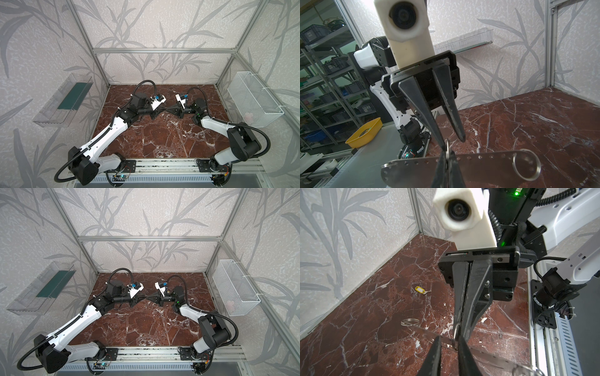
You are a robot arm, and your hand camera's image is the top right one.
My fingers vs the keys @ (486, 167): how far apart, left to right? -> 40 mm right
